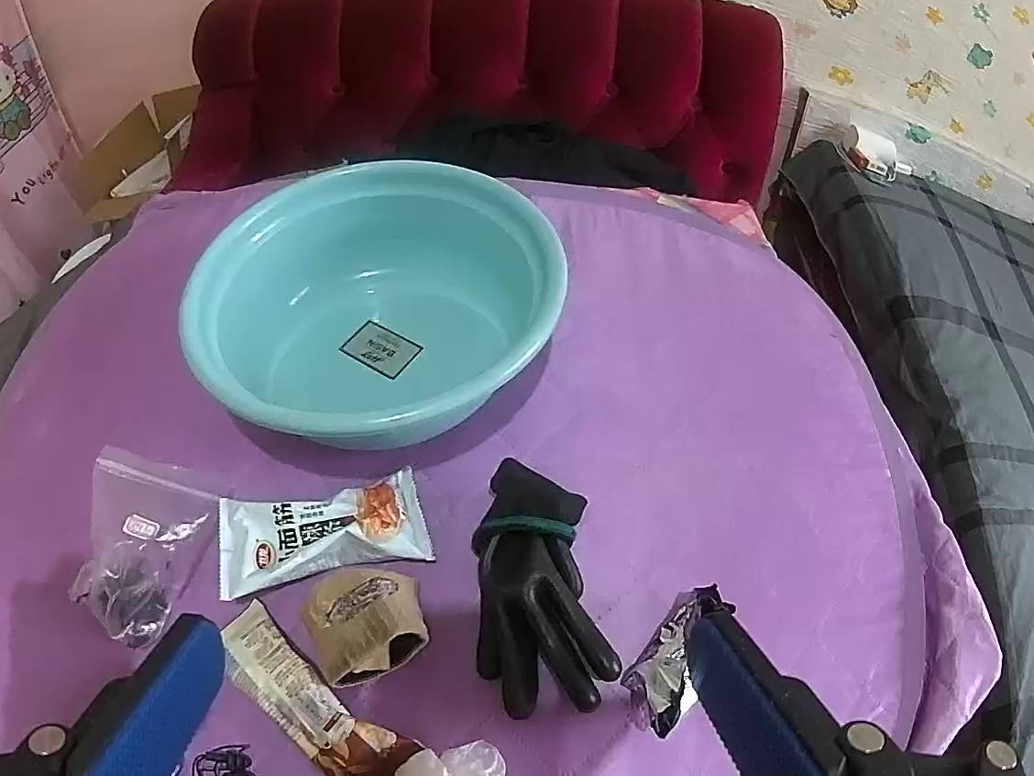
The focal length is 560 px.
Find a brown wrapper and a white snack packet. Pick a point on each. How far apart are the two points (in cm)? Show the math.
Brown wrapper: at (365, 626), depth ≈ 29.9 cm
White snack packet: at (324, 535), depth ≈ 35.1 cm
Offset in the image plane ≈ 5.6 cm
Depth offset = 35.1 − 29.9 = 5.2 cm
Total distance = √(offset in the image plane² + depth offset²) = √(5.6² + 5.2²) = 7.6 cm
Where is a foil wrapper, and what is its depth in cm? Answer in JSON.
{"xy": [662, 668], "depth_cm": 28.4}
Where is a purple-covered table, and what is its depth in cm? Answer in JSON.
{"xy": [726, 461], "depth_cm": 37.3}
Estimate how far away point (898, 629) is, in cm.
29.4
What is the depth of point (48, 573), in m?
0.35
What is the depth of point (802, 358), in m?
0.41
